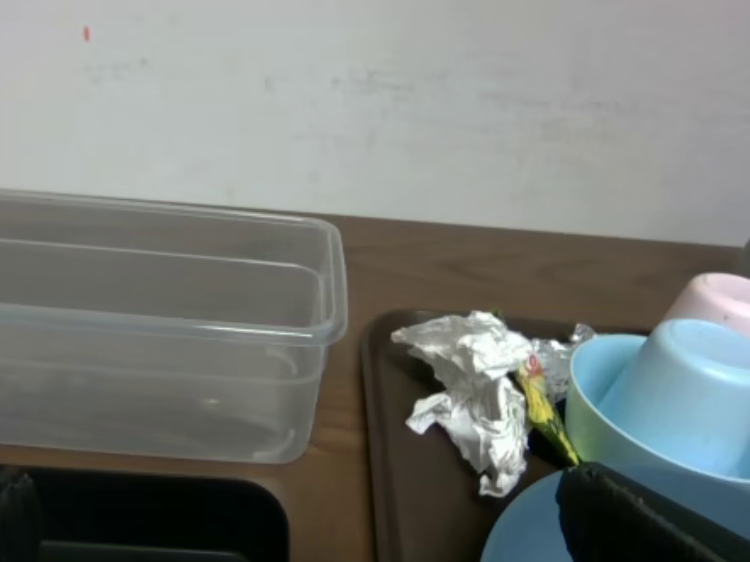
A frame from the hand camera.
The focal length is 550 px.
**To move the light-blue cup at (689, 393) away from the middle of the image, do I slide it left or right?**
right

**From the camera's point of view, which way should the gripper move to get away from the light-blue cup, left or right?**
left

